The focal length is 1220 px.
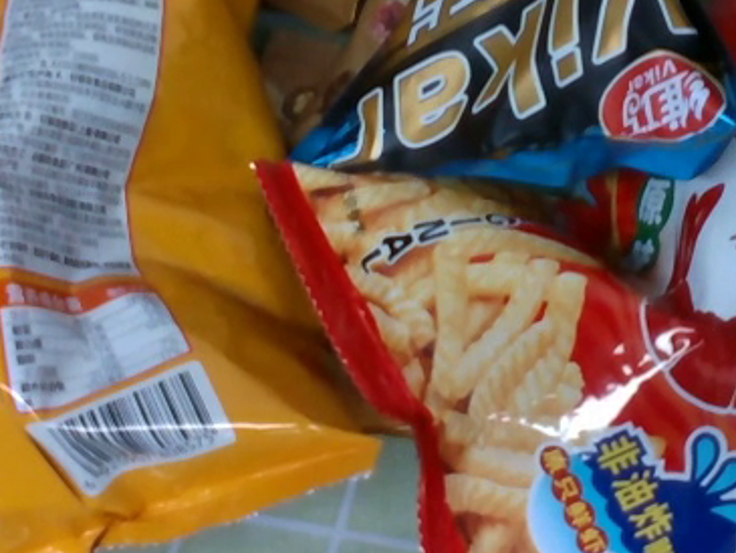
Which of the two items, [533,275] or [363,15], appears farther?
[363,15]

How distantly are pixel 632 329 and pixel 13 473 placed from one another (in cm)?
15.9

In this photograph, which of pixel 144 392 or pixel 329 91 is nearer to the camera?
pixel 144 392

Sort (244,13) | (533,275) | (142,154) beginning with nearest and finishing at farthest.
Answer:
(533,275), (142,154), (244,13)

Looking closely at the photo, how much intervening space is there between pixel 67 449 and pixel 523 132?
147 millimetres

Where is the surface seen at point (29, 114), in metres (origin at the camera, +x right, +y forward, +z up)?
(-0.093, 0.342, 0.045)

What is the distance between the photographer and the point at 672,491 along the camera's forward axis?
28.9 cm

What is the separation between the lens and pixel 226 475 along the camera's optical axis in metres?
0.314

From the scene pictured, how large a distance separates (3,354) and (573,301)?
0.463 feet

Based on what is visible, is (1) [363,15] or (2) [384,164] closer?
(2) [384,164]

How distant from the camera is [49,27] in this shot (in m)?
0.359

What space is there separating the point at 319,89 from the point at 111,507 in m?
0.179

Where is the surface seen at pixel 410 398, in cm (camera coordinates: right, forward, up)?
(1.1, 31.9, -3.2)

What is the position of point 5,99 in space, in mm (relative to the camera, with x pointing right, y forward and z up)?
(-100, 344, 49)

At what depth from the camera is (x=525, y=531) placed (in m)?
0.298

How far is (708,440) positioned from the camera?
0.947ft

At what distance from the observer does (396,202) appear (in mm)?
326

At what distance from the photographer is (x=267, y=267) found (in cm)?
36.5

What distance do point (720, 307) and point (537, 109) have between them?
3.12 inches

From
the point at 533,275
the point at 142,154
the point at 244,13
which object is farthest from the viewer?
the point at 244,13

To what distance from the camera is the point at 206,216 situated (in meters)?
0.365

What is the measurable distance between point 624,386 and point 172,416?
0.365 feet

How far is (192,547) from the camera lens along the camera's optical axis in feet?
1.246
